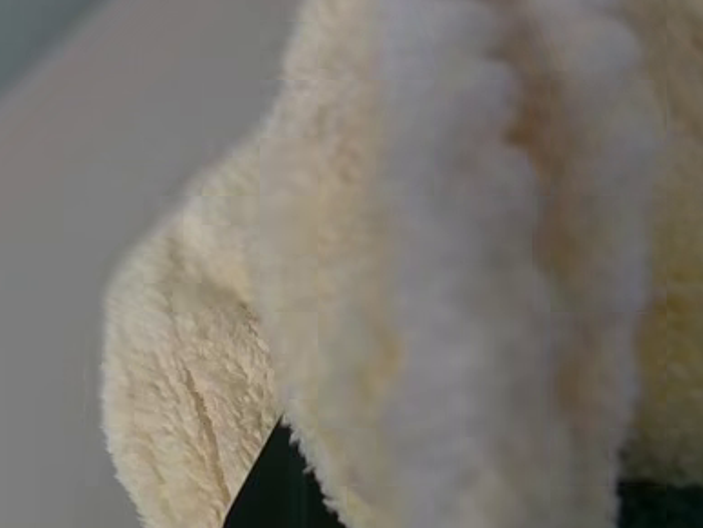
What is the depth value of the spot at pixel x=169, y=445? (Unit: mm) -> 102 mm or so.
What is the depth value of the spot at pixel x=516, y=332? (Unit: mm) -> 62 mm or so.
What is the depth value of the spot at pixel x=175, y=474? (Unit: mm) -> 100 mm or so.
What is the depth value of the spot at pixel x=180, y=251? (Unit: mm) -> 121 mm or so.
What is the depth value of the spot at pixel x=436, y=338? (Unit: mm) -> 62 mm or so.
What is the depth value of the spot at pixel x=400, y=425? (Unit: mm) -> 61 mm or so.
